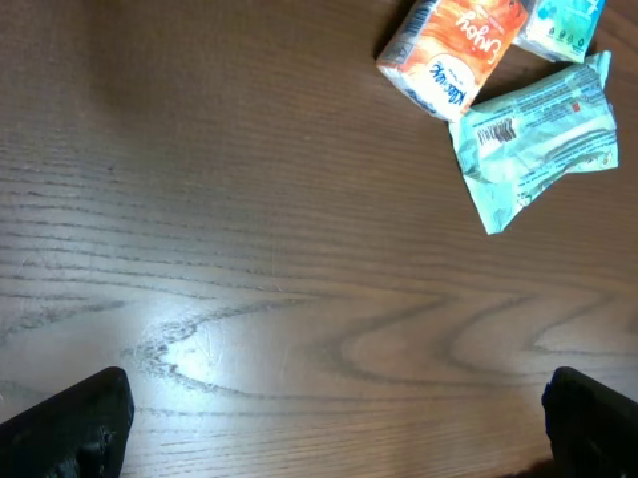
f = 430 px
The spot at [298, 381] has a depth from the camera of 0.291m.
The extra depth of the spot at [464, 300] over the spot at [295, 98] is 0.094m.
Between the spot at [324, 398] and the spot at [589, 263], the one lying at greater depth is the spot at [589, 263].
